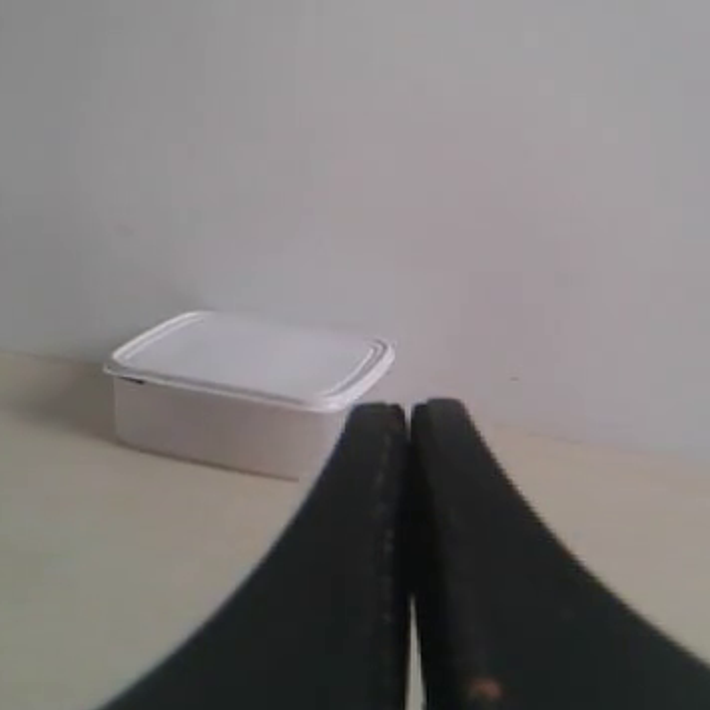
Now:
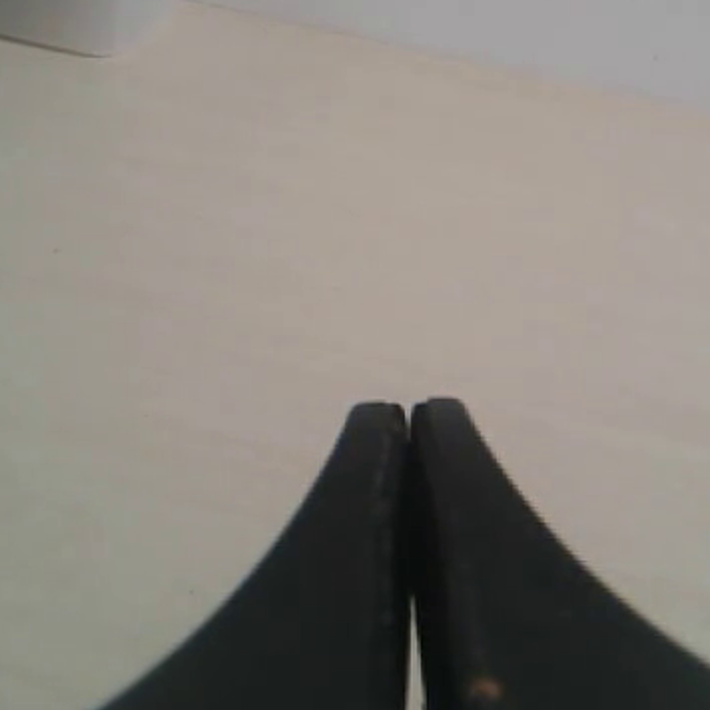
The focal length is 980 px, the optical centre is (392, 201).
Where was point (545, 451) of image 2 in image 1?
out of view
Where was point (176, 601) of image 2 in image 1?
out of view
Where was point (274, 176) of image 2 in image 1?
hidden
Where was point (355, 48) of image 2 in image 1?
[550, 453]
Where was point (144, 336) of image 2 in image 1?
out of view
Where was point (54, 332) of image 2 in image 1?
out of view
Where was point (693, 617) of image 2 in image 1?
out of view
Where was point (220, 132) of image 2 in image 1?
hidden
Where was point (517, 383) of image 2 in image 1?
out of view
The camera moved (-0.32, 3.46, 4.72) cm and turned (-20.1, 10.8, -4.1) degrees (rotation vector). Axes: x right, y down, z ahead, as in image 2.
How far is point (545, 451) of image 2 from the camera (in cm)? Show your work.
Match in image 1: out of view, so can't triangulate
Estimated depth ≈ 38.7 cm
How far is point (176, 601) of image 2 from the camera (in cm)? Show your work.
Match in image 1: out of view, so can't triangulate
Estimated depth ≈ 30.6 cm
